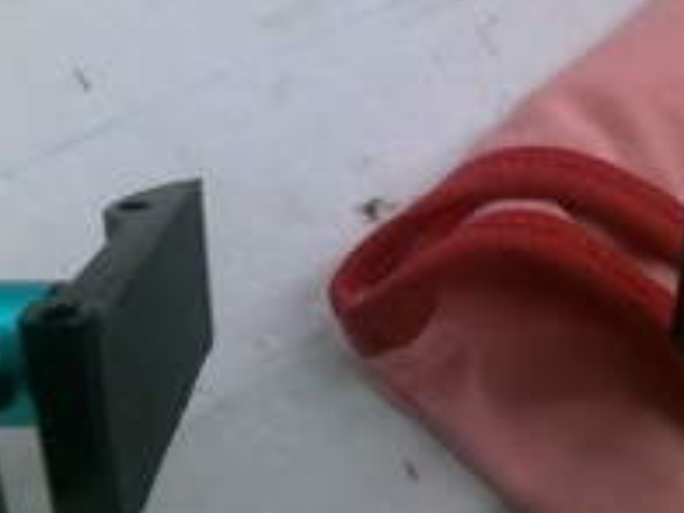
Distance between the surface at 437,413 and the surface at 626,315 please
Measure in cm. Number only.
3.1
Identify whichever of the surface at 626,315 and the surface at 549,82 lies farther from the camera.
surface at 549,82
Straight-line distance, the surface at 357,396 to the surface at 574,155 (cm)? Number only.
4.9
